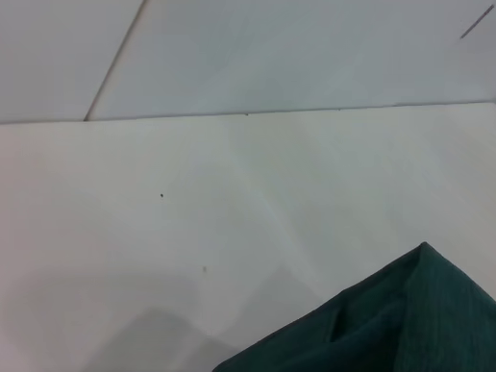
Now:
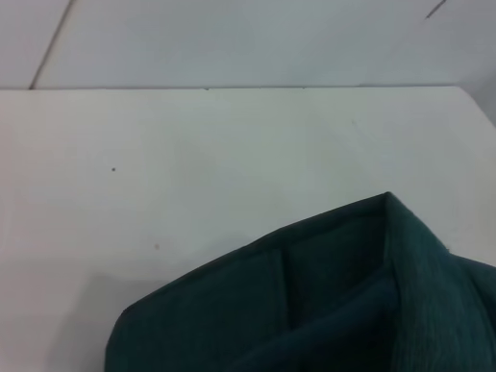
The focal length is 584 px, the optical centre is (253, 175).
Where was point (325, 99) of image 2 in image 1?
[360, 120]
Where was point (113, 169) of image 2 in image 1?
[161, 195]
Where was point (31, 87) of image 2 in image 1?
[86, 119]
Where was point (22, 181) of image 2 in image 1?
[81, 208]
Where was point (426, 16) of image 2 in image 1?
[459, 37]
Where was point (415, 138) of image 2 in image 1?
[450, 156]
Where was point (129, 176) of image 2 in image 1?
[177, 200]
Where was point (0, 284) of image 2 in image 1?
[64, 306]
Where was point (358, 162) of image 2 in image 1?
[394, 182]
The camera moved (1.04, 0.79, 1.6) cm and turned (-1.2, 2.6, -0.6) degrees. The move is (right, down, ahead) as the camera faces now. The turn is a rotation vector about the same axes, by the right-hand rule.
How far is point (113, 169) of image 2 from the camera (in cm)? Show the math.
In image 1: (161, 195)
Lens distortion: small
With the camera's turn undone = (161, 195) rotated by (1.2, -2.6, 0.6) degrees = (134, 182)
Shift in x = 134 - 113 = 21 px
Pixels from centre = 134 - 253 = -119 px
Depth = (focal length * move right - pixels from centre * move ahead) / shift = (584 * 1.04 - (-119) * 1.6) / 21 = (607.36 - (-190.4)) / 21 = 797.76 / 21 = 38.0 cm
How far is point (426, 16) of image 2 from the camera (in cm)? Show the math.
In image 1: (459, 37)
Lens distortion: small
With the camera's turn undone = (459, 37) rotated by (1.2, -2.6, 0.6) degrees = (432, 28)
Shift in y = 28 - 16 = 12 px
Pixels from centre = 28 - 175 = -147 px
Depth = (focal length * move down - pixels from centre * move ahead) / shift = (584 * 0.79 - (-147) * 1.6) / 12 = (461.36 - (-235.2)) / 12 = 696.56 / 12 = 58.0 cm
